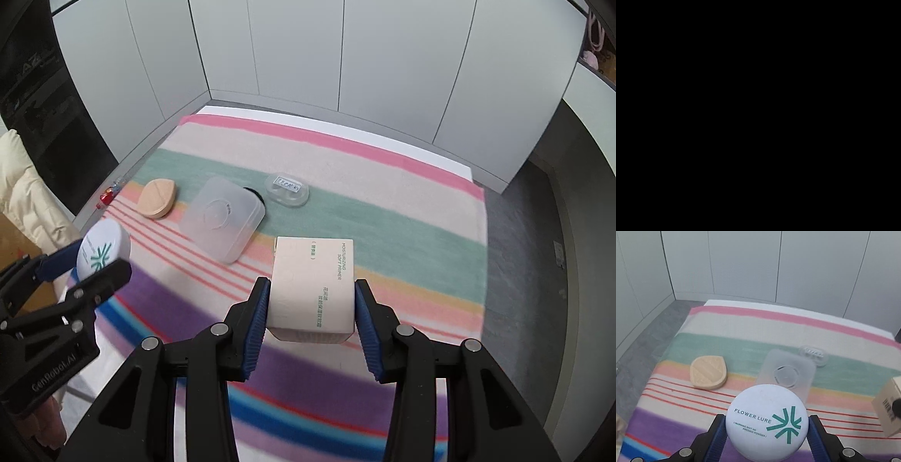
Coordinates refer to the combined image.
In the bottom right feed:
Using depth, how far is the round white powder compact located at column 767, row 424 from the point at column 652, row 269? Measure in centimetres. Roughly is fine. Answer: I'd say 136 centimetres.
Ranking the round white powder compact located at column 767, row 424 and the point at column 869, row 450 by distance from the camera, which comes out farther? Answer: The point at column 869, row 450 is the farther one.
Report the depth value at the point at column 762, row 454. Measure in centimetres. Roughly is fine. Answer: It's 9 centimetres away.
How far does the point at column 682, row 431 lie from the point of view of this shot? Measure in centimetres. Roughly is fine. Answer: Somewhere near 21 centimetres.
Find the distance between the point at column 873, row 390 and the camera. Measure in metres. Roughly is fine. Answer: Close to 0.27 metres.
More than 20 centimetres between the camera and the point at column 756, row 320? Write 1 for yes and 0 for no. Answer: 1
